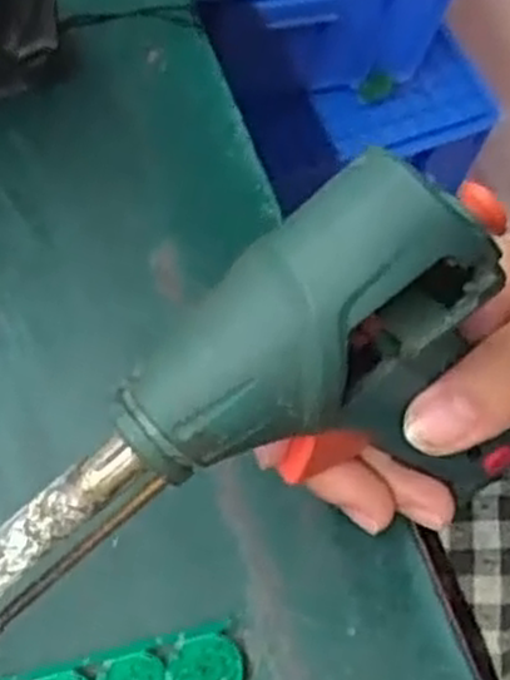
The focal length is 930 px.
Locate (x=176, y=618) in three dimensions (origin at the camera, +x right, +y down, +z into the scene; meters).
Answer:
(-0.024, 0.085, 0.277)

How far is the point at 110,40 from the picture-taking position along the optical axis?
0.35 meters

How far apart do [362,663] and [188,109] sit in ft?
0.68

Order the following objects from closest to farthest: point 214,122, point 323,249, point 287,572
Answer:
point 323,249 → point 287,572 → point 214,122

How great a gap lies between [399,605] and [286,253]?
0.455 feet

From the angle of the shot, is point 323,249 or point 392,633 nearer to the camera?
point 323,249

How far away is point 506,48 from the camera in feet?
5.56

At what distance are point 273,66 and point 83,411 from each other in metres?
0.73

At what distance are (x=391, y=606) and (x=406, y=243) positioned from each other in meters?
0.14

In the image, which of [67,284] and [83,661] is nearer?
[83,661]

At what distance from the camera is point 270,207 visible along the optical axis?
1.106ft

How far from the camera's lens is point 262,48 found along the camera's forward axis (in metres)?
0.94

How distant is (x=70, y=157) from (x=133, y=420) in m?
0.17

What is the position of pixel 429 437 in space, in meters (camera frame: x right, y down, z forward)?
(0.042, 0.025, 0.238)

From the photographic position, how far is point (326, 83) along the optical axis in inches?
38.40

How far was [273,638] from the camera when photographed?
0.28 meters

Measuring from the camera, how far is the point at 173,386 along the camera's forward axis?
20.3 cm

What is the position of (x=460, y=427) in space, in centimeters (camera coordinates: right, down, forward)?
(5.0, 2.2, 23.8)

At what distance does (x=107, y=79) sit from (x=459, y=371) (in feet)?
0.63

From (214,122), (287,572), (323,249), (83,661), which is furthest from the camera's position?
(214,122)

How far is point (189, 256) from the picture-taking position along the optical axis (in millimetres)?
328

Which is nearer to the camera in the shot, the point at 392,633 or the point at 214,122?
the point at 392,633

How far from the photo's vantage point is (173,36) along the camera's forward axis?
360 millimetres
